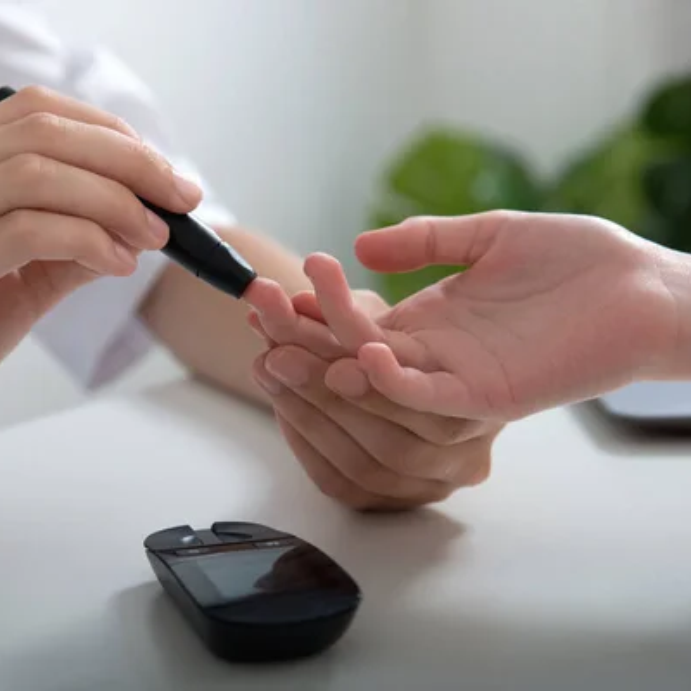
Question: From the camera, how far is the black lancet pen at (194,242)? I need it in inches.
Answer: 21.7 in

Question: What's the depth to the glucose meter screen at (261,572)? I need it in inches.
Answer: 19.3 in

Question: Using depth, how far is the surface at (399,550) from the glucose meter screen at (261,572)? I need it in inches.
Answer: 3.0 in

